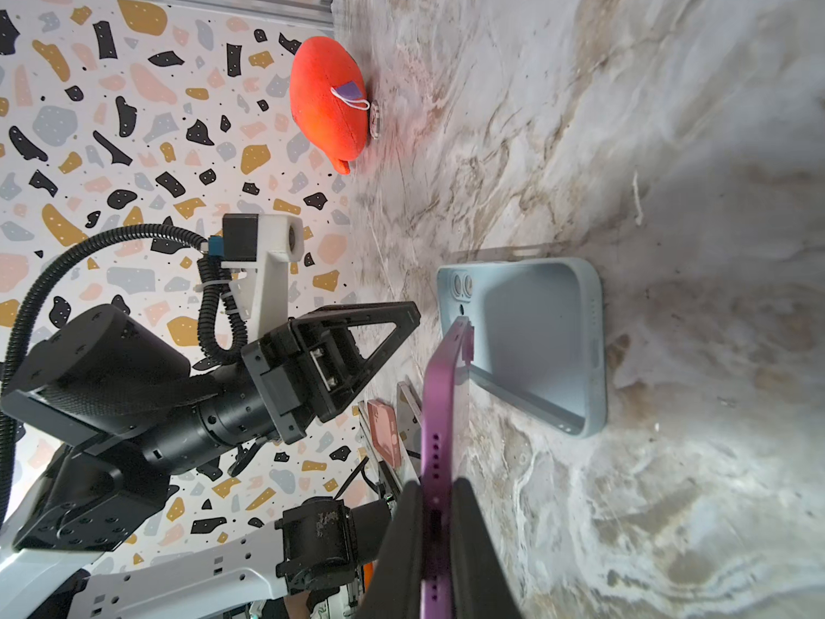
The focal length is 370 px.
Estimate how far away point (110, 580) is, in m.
0.374
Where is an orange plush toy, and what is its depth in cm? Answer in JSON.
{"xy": [327, 87], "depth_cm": 41.4}
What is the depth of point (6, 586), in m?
0.258
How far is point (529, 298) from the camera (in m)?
0.189
